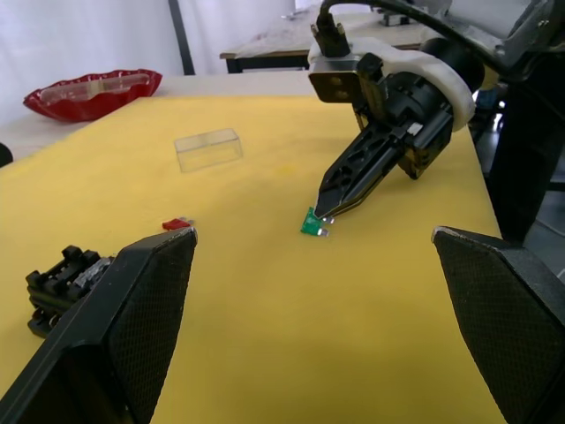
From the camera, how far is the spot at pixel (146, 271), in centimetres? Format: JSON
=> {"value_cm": 6.9}
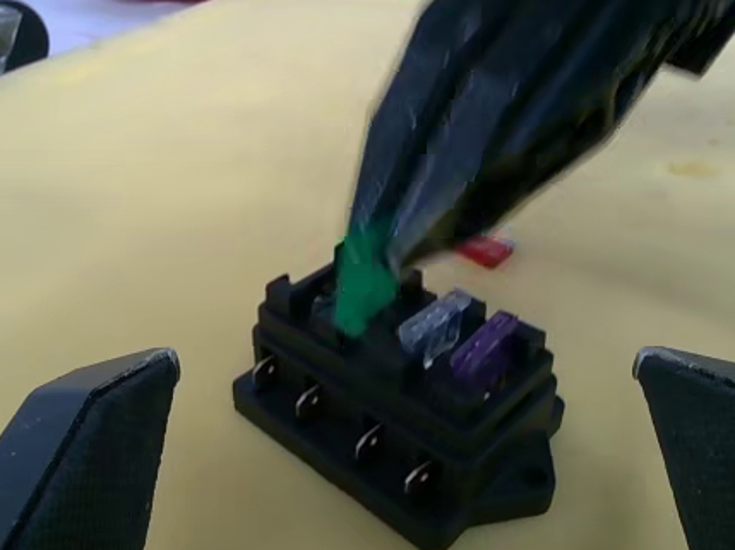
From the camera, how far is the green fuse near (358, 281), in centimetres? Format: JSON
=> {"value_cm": 13.3}
